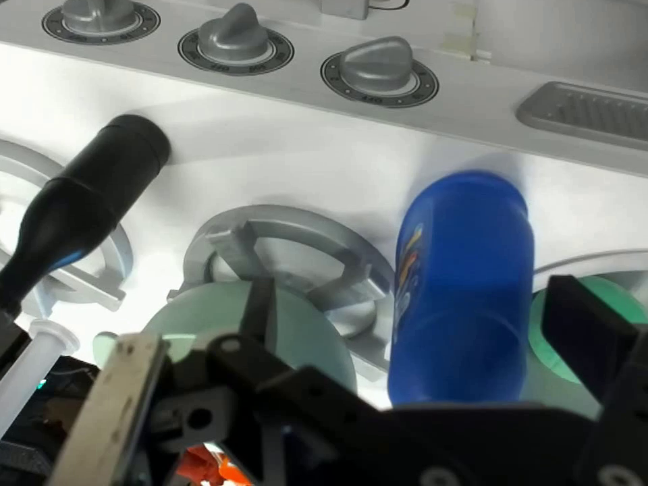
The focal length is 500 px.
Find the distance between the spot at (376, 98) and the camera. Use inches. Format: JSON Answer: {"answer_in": 8.9}
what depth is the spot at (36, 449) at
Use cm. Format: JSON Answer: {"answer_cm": 143.9}
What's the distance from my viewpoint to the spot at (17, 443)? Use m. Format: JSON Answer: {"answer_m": 1.448}
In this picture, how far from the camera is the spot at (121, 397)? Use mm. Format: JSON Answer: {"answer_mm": 95}
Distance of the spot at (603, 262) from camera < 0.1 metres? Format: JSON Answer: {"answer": false}
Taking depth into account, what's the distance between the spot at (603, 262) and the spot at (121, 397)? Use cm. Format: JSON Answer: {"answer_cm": 21.3}
